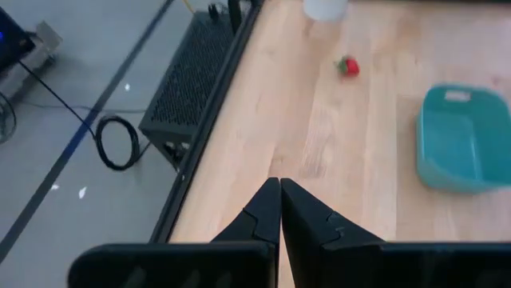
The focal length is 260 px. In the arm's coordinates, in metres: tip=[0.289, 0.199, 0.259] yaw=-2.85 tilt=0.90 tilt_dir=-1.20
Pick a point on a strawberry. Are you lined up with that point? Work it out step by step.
Strawberry: at (346, 65)
Going straight down, the gripper lands at: (286, 268)
Offset right in the image ~ 0.128 m
Offset up in the image ~ 0.331 m
Image right, in the arm's axes = (cos(yaw), sin(yaw)) = (cos(-2.85), sin(-2.85)) = (-0.958, -0.287)
Image up, in the arm's axes = (-sin(yaw), cos(yaw)) = (0.287, -0.958)
Move = offset right * image right + offset up * image up = 0.128 * (-0.958, -0.287) + 0.331 * (0.287, -0.958) = (-0.028, -0.354) m
Goal = tip + move = (0.289, 0.199) + (-0.028, -0.354) = (0.261, -0.155) m
Length of the move = sqrt((-0.028)**2 + (-0.354)**2) = 0.355 m
Lined up (within 0.02 m)? 0.355 >= 0.02, so no
